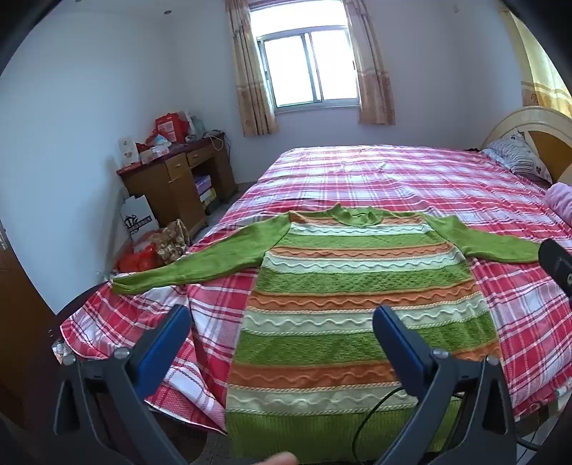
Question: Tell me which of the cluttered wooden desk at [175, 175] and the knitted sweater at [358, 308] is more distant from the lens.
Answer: cluttered wooden desk

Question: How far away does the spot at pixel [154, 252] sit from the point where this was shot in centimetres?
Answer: 143.0

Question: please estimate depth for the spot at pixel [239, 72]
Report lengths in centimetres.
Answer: 174.3

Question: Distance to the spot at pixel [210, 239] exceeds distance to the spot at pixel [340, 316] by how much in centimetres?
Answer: 25.6

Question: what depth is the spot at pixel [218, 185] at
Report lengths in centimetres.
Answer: 225.5

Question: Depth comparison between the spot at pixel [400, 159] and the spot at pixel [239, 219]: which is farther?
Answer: spot at pixel [400, 159]

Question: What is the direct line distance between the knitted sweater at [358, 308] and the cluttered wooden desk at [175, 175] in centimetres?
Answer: 166.5

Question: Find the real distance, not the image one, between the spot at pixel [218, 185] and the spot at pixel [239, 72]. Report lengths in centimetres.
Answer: 128.6

